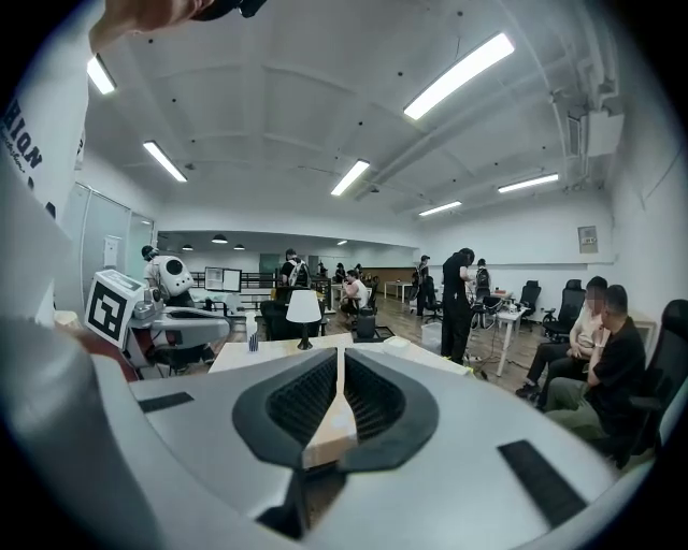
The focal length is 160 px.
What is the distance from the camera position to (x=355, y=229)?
4.631 metres

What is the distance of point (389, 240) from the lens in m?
5.067

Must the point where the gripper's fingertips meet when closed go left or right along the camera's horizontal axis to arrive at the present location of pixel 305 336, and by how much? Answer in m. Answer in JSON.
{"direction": "left", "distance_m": 0.223}

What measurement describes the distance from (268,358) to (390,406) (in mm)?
985

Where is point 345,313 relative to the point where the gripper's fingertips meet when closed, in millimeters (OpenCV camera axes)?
(101, 867, 3391)

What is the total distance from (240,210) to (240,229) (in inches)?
19.76

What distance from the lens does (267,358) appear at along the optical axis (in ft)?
2.685

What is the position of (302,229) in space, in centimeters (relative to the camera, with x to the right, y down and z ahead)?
(-100.6, -109.5, 409.1)

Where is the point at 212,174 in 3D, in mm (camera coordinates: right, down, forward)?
(-3326, -2502, 3163)

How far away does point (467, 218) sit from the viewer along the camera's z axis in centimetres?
400.7

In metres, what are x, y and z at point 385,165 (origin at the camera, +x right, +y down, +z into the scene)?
(0.995, -2.381, 3.225)

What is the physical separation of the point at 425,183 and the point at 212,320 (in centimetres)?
472.2

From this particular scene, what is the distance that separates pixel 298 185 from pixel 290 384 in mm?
4780

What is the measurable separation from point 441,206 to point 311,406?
14.864 feet

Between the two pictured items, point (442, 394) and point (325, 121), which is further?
point (325, 121)

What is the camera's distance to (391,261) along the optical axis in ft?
20.986

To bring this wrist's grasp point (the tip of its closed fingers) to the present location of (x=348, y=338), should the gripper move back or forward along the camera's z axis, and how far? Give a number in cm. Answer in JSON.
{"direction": "forward", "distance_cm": 106.2}

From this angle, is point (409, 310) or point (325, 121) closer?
point (325, 121)

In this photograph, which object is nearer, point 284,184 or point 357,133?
point 357,133

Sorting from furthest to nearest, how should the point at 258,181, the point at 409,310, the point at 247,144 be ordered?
the point at 409,310 > the point at 258,181 > the point at 247,144

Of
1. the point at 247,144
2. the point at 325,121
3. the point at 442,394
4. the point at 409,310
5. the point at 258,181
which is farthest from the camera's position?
the point at 409,310

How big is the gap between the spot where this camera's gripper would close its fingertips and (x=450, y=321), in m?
2.282

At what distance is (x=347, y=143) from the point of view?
2.661 metres

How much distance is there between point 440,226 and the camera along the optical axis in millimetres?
4876

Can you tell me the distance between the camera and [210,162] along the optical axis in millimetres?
2739

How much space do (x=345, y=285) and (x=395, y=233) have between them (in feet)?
9.687

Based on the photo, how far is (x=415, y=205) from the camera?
4448 mm
